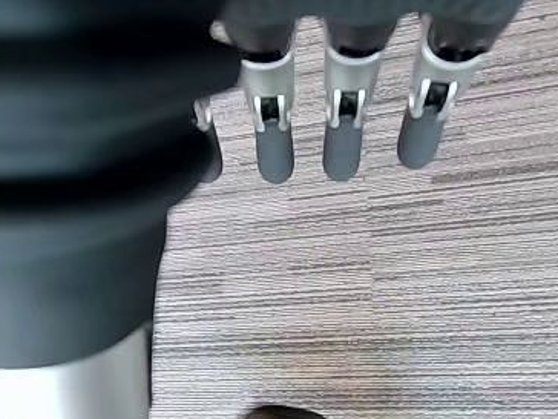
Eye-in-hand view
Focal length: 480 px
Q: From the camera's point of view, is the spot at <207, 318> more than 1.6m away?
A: no
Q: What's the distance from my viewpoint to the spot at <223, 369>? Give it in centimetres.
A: 63.7cm
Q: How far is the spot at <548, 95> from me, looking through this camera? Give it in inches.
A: 26.0in
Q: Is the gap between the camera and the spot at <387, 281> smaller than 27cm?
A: no
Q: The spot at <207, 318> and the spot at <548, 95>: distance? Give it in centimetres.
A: 53.3cm
